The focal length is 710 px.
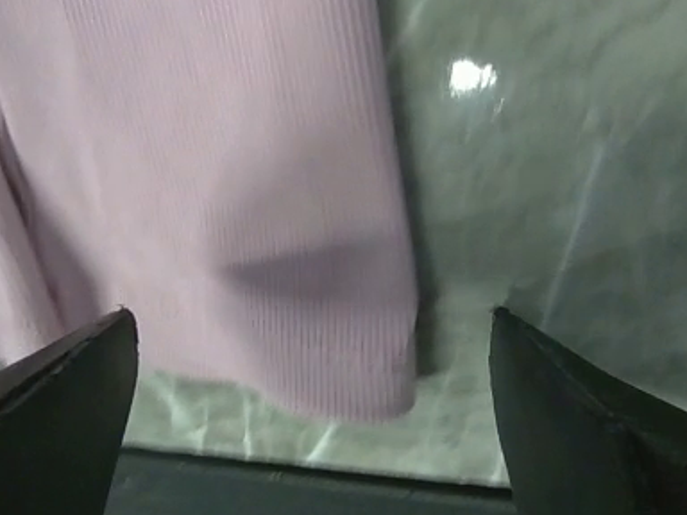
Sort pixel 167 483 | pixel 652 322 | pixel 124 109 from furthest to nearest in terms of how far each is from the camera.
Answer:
pixel 167 483 → pixel 124 109 → pixel 652 322

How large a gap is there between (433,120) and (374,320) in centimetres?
5.0

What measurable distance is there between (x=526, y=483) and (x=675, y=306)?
0.143 feet

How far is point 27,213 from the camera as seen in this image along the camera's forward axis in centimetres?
19.2

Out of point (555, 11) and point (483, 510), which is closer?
point (555, 11)

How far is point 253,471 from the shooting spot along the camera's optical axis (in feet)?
0.69

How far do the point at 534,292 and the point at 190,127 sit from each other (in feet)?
0.27

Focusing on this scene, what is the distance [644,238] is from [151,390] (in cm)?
14.7

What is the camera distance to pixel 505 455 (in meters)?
0.14

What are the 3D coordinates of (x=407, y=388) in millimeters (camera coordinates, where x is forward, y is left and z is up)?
(162, -15, -30)

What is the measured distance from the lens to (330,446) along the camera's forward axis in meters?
0.19

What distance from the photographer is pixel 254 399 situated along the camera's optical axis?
194 millimetres

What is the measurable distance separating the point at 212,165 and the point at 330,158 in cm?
3.0

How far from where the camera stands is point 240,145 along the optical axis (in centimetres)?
15.1

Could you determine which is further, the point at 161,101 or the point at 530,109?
the point at 161,101

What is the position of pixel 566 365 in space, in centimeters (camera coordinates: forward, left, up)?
(11.1, -3.5, -1.7)

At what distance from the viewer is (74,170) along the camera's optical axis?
0.574 feet

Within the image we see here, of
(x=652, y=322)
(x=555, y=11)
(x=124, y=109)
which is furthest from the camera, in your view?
(x=124, y=109)

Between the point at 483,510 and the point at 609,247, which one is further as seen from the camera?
the point at 483,510

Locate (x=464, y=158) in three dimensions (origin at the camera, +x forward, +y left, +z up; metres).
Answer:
(0.132, -0.023, 0.019)

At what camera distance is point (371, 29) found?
12.6 centimetres

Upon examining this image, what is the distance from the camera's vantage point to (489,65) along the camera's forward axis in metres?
0.12
